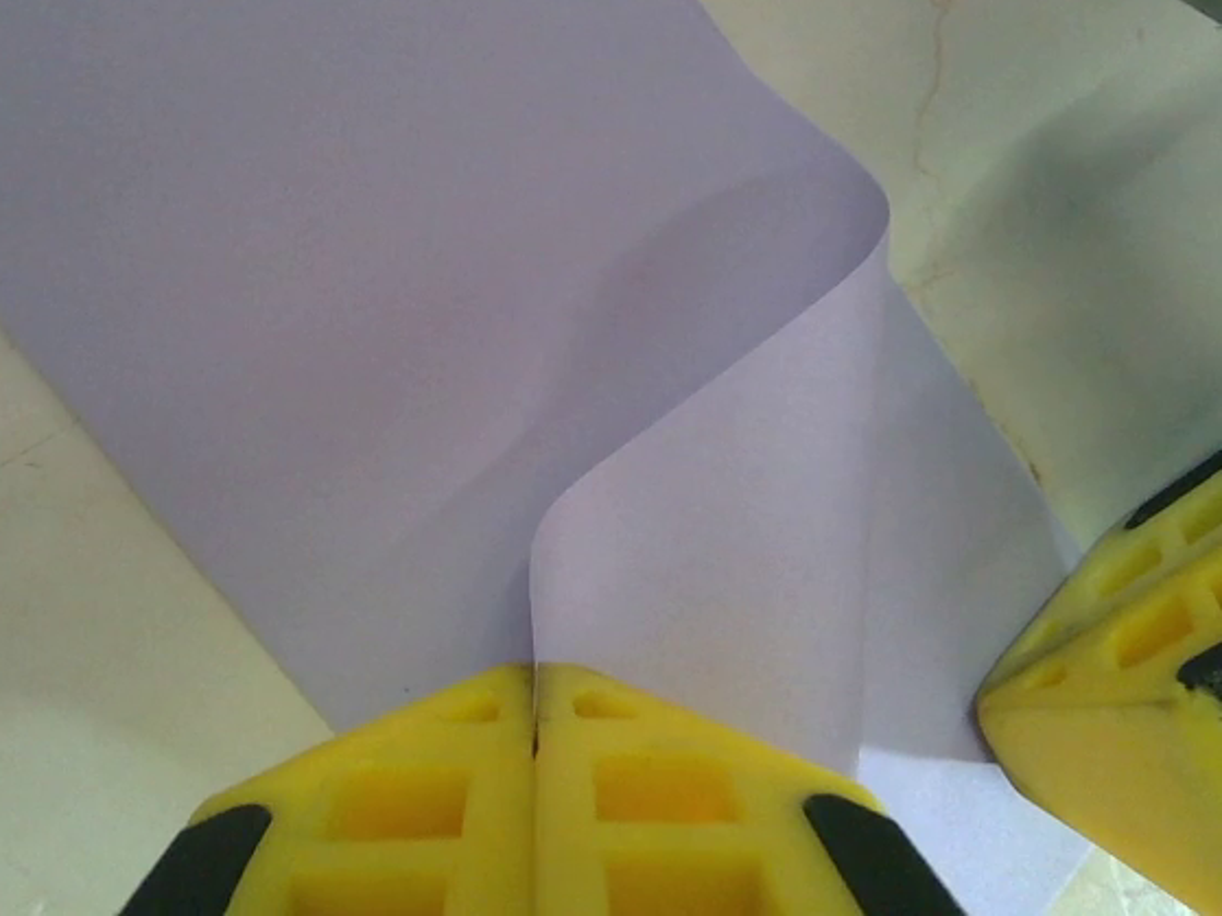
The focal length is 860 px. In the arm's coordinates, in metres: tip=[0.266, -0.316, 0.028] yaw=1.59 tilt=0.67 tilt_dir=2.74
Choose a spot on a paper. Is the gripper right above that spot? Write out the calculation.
Paper: pixel (379, 195)
Going straight down, the gripper lands at: (507, 690)
Error right in the image: about -0.017 m
Error up in the image: about 0.060 m
Image right, in the arm's axes = (cos(yaw), sin(yaw)) = (cos(1.59), sin(1.59)) = (-0.019, 1.000)
Image up, in the arm's axes = (-sin(yaw), cos(yaw)) = (-1.000, -0.019)
Move = error right * image right + error up * image up = -0.017 * (-0.019, 1.000) + 0.060 * (-1.000, -0.019) = (-0.060, -0.018) m
New position = tip + move = (0.266, -0.316) + (-0.060, -0.018) = (0.206, -0.334) m
Distance to move = sqrt((-0.060)^2 + (-0.018)^2) = 0.063 m
Lined up (within 0.02 m)? 0.063 >= 0.02, so no
